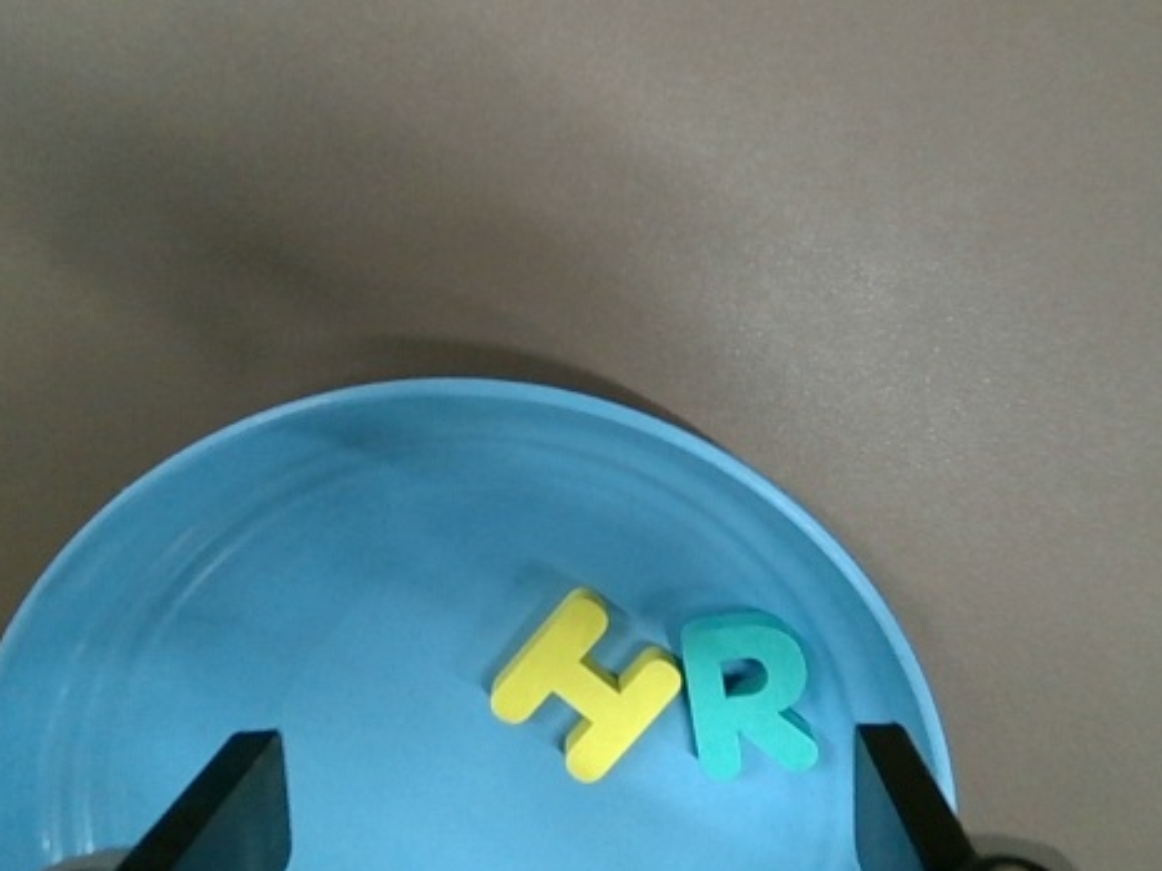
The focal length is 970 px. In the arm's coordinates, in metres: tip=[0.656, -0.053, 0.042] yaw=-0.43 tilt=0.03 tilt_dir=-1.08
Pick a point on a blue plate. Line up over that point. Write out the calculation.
Blue plate: pixel (327, 577)
Where the gripper would land: (578, 656)
Offset right in the image ≈ -0.052 m
Offset up in the image ≈ 0.016 m
Image right, in the arm's axes = (cos(yaw), sin(yaw)) = (cos(-0.43), sin(-0.43)) = (0.909, -0.417)
Image up, in the arm's axes = (-sin(yaw), cos(yaw)) = (0.417, 0.909)
Move = offset right × image right + offset up × image up = -0.052 × (0.909, -0.417) + 0.016 × (0.417, 0.909) = (-0.041, 0.036) m
New position = tip + move = (0.656, -0.053) + (-0.041, 0.036) = (0.615, -0.017) m
Distance to move = √((-0.041)² + 0.036²) = 0.055 m
Already lined up (within 0.02 m)? 0.055 ≥ 0.02, so no
